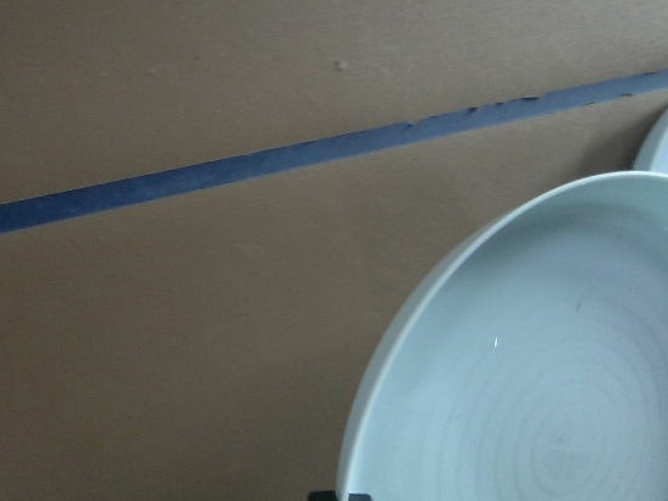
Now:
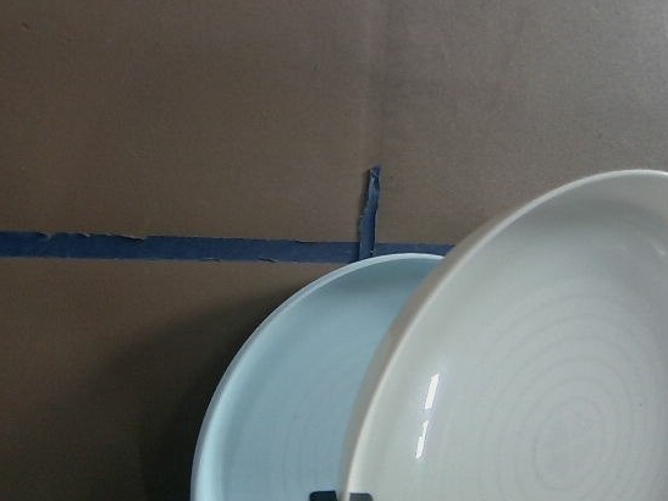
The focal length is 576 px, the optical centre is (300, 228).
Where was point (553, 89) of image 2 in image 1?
out of view
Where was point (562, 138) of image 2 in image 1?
out of view
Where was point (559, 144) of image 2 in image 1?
out of view
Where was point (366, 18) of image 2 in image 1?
out of view
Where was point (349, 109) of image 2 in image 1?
out of view
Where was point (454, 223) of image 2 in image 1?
out of view
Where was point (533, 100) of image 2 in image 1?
out of view
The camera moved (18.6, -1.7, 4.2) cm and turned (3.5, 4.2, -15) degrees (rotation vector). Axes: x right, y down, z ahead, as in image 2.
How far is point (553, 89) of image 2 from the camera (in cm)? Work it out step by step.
In image 1: out of view, so can't triangulate
Depth: about 29.7 cm
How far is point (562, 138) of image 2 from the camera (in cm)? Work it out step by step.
In image 1: out of view, so can't triangulate
Depth: about 30.1 cm
